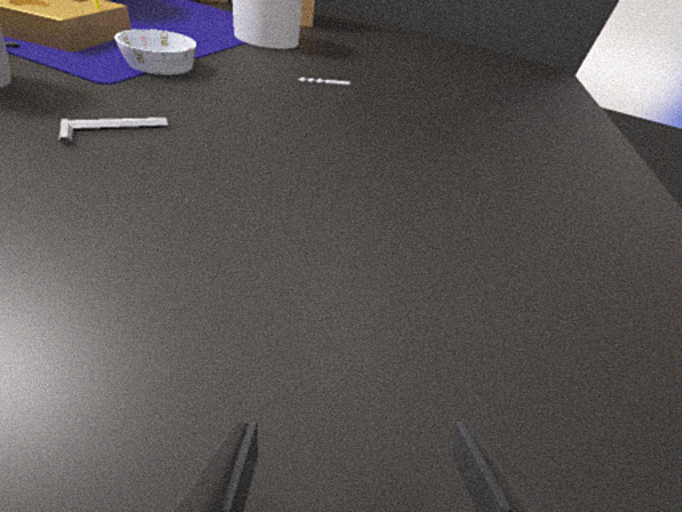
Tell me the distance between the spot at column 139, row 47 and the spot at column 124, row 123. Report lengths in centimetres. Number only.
18.5

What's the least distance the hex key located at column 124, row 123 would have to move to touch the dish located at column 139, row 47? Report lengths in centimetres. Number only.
11.1

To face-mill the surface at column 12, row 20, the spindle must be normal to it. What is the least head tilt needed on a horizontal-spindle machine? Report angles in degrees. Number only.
0

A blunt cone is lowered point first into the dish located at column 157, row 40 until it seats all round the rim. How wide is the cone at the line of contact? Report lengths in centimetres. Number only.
7.5

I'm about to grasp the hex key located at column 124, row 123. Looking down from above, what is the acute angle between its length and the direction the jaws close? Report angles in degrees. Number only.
26

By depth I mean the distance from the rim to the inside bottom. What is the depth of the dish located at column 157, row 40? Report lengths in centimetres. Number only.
2.2

